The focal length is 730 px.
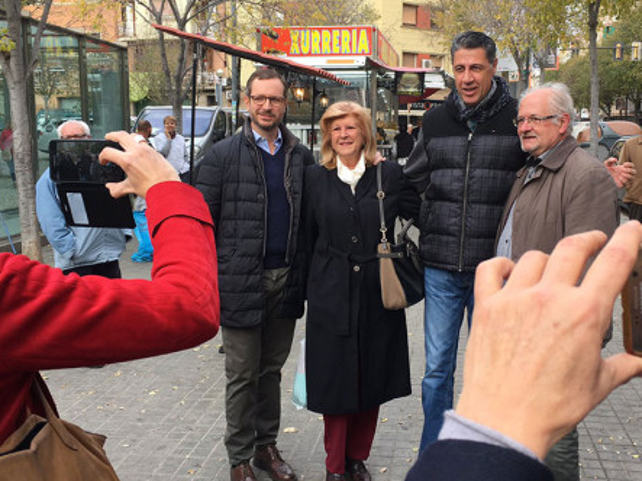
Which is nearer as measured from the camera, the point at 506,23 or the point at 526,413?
the point at 526,413

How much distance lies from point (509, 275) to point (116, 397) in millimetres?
4959

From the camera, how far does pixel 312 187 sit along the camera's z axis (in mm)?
4036

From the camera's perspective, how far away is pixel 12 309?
4.33ft

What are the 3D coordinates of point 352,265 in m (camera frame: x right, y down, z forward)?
(0.17, 0.13, 3.87)

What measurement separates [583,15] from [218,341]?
62.4 ft

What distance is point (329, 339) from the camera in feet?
12.7

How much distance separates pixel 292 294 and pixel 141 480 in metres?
1.30

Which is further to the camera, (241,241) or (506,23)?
(506,23)

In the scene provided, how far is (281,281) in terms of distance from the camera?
4045 millimetres

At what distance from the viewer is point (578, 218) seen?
3182 mm

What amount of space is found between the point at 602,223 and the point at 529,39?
25.1m

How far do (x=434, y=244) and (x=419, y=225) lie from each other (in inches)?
8.7

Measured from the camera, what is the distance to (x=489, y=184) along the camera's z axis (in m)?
3.75

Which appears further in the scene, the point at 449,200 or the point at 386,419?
the point at 386,419

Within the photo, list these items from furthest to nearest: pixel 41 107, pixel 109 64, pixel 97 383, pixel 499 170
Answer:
pixel 109 64 → pixel 41 107 → pixel 97 383 → pixel 499 170

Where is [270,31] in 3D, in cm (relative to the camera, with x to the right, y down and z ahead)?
(-95, -394, 1383)

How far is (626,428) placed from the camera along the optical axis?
460 centimetres

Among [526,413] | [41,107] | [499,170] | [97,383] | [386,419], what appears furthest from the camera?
[41,107]

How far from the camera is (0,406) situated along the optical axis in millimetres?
1445

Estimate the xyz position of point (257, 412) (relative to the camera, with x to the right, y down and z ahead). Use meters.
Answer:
(-0.36, 0.97, 4.15)

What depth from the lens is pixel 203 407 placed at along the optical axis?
5144mm

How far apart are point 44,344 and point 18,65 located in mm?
7259
